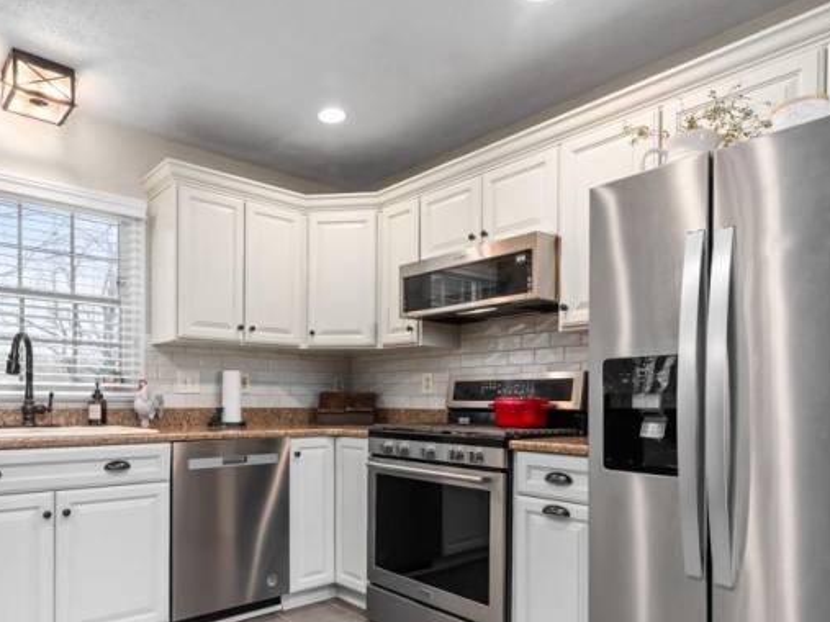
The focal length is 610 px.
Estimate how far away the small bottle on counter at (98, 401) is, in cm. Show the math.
Opposite edges: (97, 381), (97, 425)
Physical size ≈ 22.2 cm
Size in pixels = 425 − 381 = 44 px
Distance = focal length × physical size / size in pixels = 610 × 22.2 / 44 = 307.8 cm
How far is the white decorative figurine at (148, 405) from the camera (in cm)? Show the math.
Opposite edges: (147, 378), (140, 426)
Physical size ≈ 25.3 cm
Size in pixels = √((147 − 140)² + (426 − 378)²) = 49 px
Distance = focal length × physical size / size in pixels = 610 × 25.3 / 49 = 315.0 cm
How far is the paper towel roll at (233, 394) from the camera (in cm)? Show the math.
Opposite edges: (231, 369), (231, 425)
Physical size ≈ 30.8 cm
Size in pixels = 425 − 369 = 56 px
Distance = focal length × physical size / size in pixels = 610 × 30.8 / 56 = 335.5 cm
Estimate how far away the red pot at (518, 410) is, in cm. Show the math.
Opposite edges: (492, 410), (548, 414)
Physical size ≈ 24.8 cm
Size in pixels = √((548 − 492)² + (414 − 410)²) = 56 px
Distance = focal length × physical size / size in pixels = 610 × 24.8 / 56 = 270.1 cm
